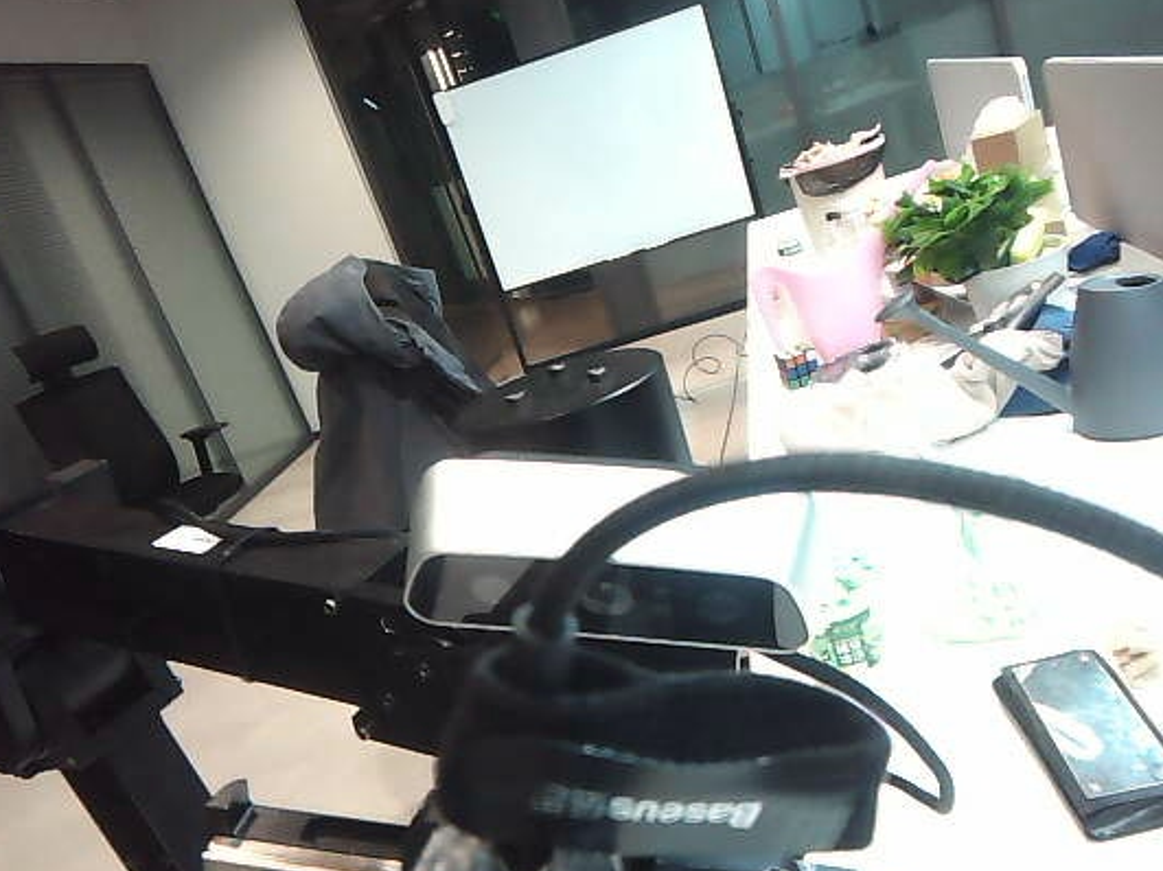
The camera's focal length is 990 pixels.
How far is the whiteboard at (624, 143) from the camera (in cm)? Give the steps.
Actual size ≈ 119.7 cm
Edge pixels: (469, 196), (728, 109)
Size in pixels = √((728 - 469)² + (196 - 109)²) = 273 px
Depth = focal length · actual size / size in pixels = 990 · 119.7 / 273 = 434.1 cm
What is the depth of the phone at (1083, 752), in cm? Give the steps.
Actual size ≈ 8.2 cm
Edge pixels: (1050, 775), (1143, 713)
Size in pixels = √((1143 - 1050)² + (775 - 713)²) = 112 px
Depth = focal length · actual size / size in pixels = 990 · 8.2 / 112 = 72.5 cm
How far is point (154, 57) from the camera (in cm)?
539.8
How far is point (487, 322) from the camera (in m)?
5.618
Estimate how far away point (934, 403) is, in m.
1.297
